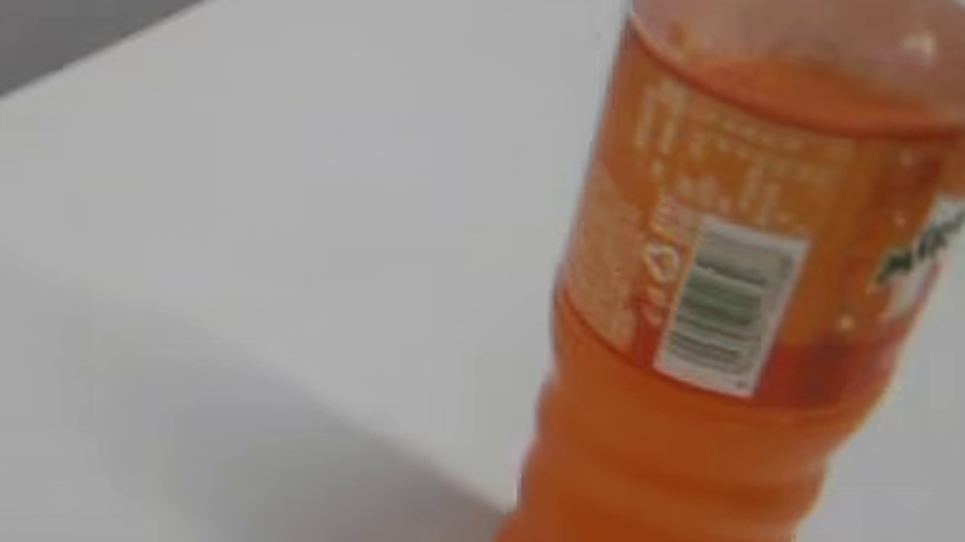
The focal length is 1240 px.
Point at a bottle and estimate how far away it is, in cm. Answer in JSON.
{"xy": [789, 109], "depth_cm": 18.0}
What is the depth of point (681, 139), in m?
0.193
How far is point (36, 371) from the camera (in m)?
0.344
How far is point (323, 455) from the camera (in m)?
0.324
